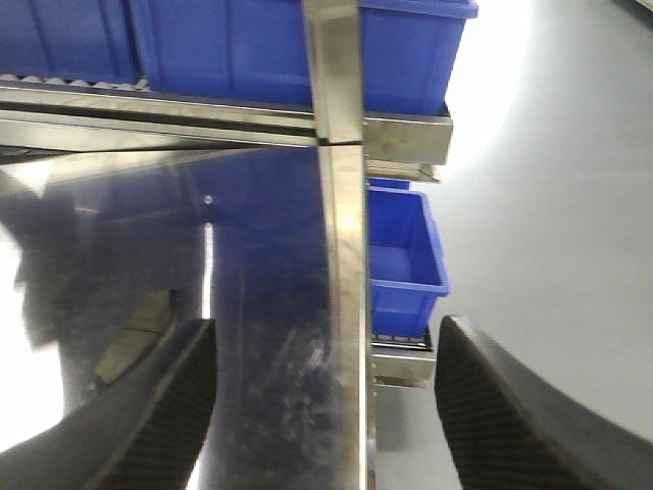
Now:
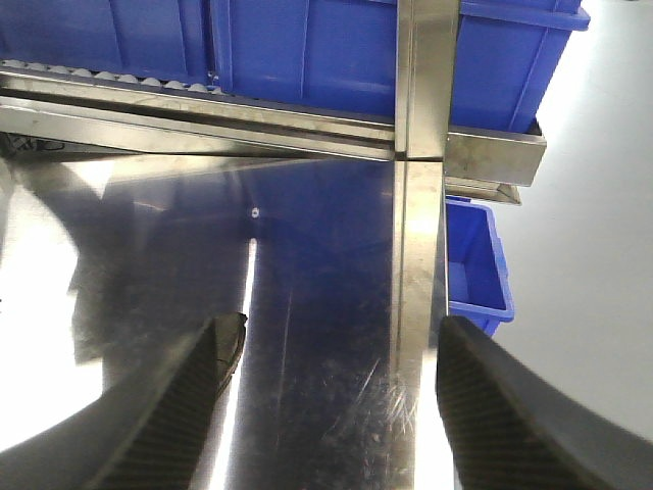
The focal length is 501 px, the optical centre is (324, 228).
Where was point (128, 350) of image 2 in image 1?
[61, 329]
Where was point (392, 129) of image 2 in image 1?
[313, 117]
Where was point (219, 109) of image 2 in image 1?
[147, 106]
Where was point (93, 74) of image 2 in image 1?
[19, 78]
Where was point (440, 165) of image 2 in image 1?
[359, 148]
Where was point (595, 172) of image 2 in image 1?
[525, 156]
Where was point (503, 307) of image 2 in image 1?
[439, 283]
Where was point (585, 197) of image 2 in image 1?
[516, 180]
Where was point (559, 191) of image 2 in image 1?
[493, 176]
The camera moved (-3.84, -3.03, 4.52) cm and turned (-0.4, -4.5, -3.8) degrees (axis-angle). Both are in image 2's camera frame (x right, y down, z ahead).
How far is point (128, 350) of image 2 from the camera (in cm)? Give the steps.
In image 1: (61, 329)
Lens distortion: small
With the camera's turn undone = (61, 329) rotated by (0.4, 4.5, 3.8) degrees = (104, 306)
Disparity in y = 306 - 350 = -44 px
Pixels from centre = 306 - 228 = 78 px
Depth = (focal length * move down - pixels from centre * move ahead) / disparity = (501 * (-3.03) - 78 * 4.52) / (-44) = (-1518.03 - 352.56) / (-44) = -1870.59 / (-44) = 42.5 cm
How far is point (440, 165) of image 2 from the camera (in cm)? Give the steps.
In image 1: (359, 148)
Lens distortion: small
With the camera's turn undone = (359, 148) rotated by (0.4, 4.5, 3.8) degrees = (404, 148)
Disparity in x = 404 - 440 = -36 px
Pixels from centre = 404 - 324 = 80 px
Depth = (focal length * move right - pixels from centre * move ahead) / disparity = (501 * (-3.84) - 80 * 4.52) / (-36) = (-1923.84 - 361.6) / (-36) = -2285.44 / (-36) = 63.5 cm
